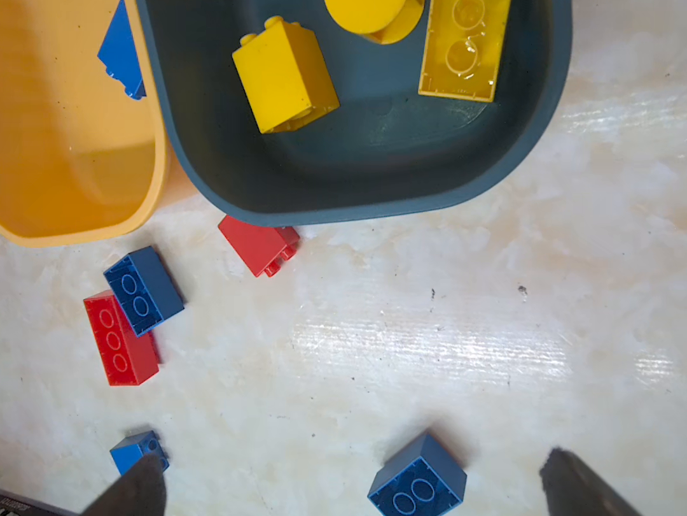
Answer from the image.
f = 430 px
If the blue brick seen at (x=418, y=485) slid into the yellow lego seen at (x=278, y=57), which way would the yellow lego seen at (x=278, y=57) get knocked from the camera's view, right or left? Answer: left
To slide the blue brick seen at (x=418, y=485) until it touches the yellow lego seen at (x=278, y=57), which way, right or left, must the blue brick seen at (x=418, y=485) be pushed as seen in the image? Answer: left
